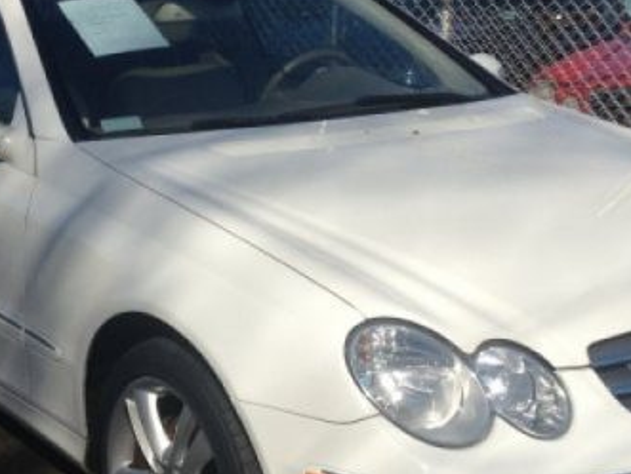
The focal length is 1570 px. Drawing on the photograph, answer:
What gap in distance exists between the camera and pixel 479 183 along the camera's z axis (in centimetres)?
399

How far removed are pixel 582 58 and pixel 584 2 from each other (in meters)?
0.25

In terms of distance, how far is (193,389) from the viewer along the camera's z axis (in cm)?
349

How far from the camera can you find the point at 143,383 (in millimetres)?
3702

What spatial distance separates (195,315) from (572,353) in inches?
32.6

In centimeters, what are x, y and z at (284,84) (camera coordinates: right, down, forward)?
(-9, -46, 477)

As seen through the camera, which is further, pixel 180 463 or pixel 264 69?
pixel 264 69

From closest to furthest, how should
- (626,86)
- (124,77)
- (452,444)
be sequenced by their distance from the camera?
1. (452,444)
2. (124,77)
3. (626,86)

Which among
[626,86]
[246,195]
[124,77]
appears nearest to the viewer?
[246,195]

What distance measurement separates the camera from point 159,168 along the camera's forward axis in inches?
158

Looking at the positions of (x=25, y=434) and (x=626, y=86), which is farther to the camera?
(x=626, y=86)

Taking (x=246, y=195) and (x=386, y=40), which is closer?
(x=246, y=195)

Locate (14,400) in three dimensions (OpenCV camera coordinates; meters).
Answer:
(-0.84, 0.46, 4.38)

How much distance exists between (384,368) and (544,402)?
0.33 m

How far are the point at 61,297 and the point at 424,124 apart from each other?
1.22m

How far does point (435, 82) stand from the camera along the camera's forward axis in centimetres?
503

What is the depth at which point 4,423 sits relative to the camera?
520 centimetres

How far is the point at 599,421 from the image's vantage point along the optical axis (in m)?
3.26

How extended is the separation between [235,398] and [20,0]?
1868 millimetres

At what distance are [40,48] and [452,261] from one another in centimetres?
162

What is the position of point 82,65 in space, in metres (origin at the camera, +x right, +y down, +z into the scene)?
(-0.68, -0.50, 4.52)

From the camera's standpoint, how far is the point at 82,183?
13.4ft

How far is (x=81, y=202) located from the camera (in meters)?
4.04
